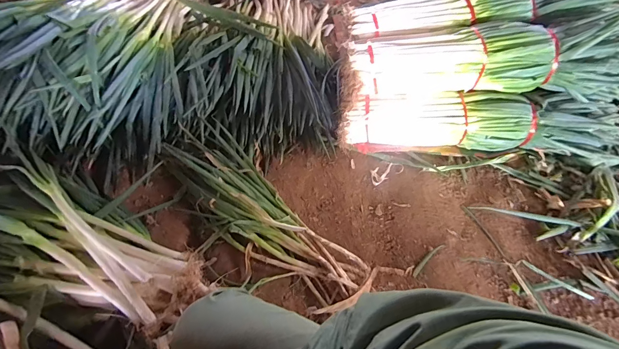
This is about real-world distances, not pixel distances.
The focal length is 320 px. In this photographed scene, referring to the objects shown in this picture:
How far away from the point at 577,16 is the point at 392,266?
106.3 cm

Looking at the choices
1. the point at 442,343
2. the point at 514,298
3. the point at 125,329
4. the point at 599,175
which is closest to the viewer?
the point at 442,343

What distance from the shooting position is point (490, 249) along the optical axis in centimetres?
106.0

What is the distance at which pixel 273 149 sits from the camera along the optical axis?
125.7 centimetres

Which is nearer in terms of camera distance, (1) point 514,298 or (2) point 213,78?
(1) point 514,298

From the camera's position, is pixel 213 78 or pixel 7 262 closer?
pixel 7 262

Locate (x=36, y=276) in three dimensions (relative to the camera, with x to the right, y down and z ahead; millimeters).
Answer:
(-703, 262, 830)

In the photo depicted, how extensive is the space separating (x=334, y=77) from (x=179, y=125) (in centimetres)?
66.7

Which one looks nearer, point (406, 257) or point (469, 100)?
point (406, 257)

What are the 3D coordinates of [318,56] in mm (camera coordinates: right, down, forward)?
(42, -533, 1462)

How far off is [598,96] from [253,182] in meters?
1.299

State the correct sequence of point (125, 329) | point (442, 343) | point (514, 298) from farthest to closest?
point (514, 298), point (125, 329), point (442, 343)

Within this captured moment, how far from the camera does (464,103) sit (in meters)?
1.165

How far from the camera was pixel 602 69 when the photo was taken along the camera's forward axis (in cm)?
106.5

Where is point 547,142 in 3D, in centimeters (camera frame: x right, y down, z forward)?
(85.3, -11.5, 115.9)

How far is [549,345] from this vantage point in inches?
7.93

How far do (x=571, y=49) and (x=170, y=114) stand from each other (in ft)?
4.467

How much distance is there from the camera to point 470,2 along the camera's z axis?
118.3 cm

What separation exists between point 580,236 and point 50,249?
5.177 ft

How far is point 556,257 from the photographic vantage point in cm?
103.7

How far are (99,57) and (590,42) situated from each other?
1.629 meters

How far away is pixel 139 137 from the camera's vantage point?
116.5 cm

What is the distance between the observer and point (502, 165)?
4.061 feet
